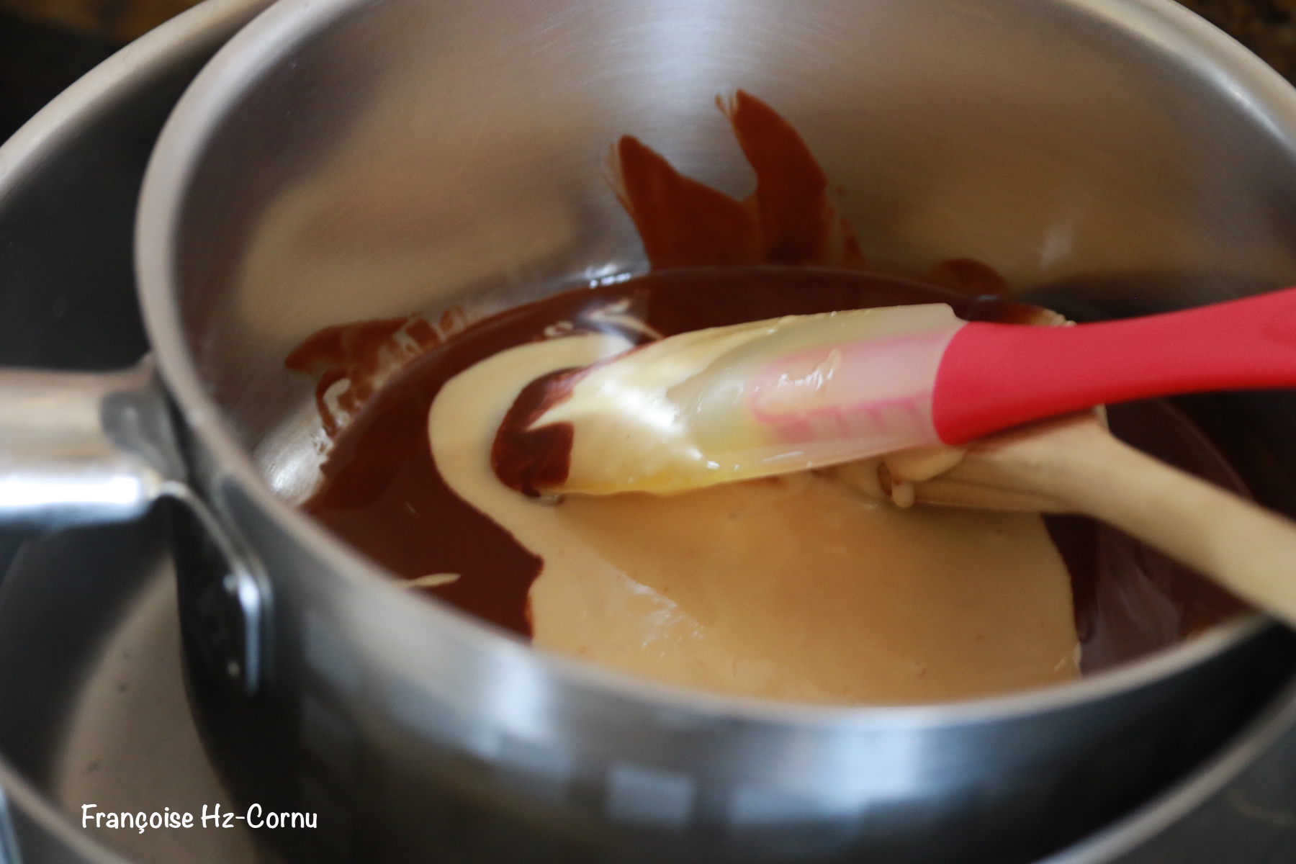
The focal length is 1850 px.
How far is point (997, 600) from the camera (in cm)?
24.7
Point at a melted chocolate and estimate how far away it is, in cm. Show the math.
Position in the image: (669, 304)
Opposite edges: (286, 363), (1226, 466)
Apparent span = √((1226 − 286)² + (466 − 363)²) = 946 px
Physical span ≈ 14.0 cm
Distance from the camera = focal length × physical span ÷ apparent span = 1850 × 14.0 ÷ 946 = 27.4 cm
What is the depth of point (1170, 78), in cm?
25.1
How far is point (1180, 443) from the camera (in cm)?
27.0
